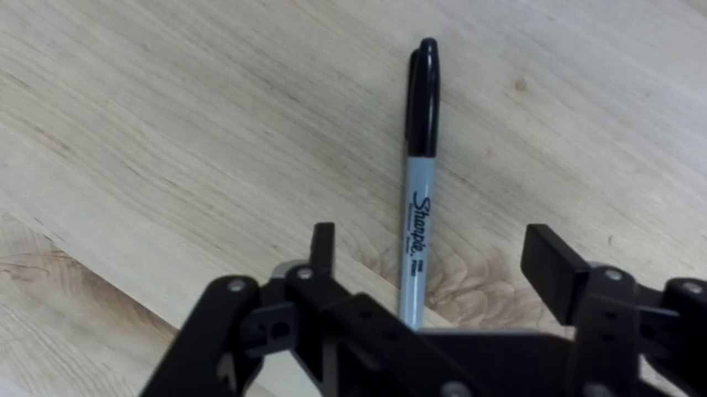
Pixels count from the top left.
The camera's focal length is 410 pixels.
<question>Locate the pen and estimate the distance from the camera (millimetres).</question>
<answer>column 418, row 221, 180 mm</answer>
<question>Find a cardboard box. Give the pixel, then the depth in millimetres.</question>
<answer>No cardboard box visible.</answer>
